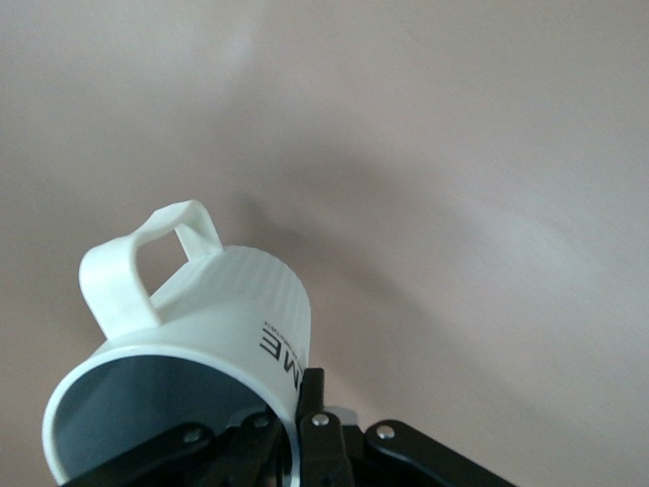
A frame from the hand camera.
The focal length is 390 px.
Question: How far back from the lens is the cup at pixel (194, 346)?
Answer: Approx. 11.6 centimetres

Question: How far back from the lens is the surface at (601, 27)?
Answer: Approx. 23.8 centimetres

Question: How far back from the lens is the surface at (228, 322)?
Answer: Approx. 13.2 centimetres

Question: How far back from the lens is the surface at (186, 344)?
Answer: Approx. 11.6 centimetres

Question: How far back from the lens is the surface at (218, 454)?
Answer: Approx. 10.8 centimetres

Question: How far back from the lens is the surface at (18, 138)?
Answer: Approx. 34.7 centimetres

